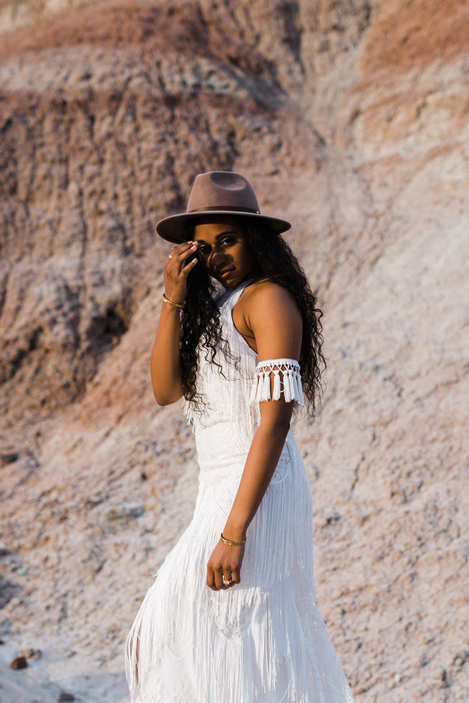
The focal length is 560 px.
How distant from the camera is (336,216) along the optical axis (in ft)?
30.3

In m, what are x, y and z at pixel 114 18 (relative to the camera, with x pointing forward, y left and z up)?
(11.13, 2.37, 6.58)

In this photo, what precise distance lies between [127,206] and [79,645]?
675cm

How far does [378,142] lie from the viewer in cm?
1075

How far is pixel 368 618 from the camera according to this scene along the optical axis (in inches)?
133

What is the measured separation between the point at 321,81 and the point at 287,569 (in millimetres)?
12567

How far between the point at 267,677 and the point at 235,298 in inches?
44.7

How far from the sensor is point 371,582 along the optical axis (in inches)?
142

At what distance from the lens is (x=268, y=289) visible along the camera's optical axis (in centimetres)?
173

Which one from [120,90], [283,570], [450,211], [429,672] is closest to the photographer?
[283,570]

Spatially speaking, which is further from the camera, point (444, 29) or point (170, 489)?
point (444, 29)

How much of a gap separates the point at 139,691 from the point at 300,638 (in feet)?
1.65

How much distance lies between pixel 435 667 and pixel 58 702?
2.05 meters

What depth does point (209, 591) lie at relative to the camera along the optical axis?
163 centimetres

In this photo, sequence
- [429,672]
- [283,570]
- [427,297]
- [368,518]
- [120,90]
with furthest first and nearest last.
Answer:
1. [120,90]
2. [427,297]
3. [368,518]
4. [429,672]
5. [283,570]

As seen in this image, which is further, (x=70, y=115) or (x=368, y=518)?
(x=70, y=115)

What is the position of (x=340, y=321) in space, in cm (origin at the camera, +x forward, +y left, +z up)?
(673, -127, 36)

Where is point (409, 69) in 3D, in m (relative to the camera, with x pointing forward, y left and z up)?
(11.05, -3.43, 5.53)

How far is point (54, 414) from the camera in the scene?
710 cm

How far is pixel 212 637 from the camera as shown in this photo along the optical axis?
5.28 ft

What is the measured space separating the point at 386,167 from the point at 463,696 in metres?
9.02

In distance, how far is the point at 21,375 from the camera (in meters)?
7.34

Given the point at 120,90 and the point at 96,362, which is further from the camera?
the point at 120,90
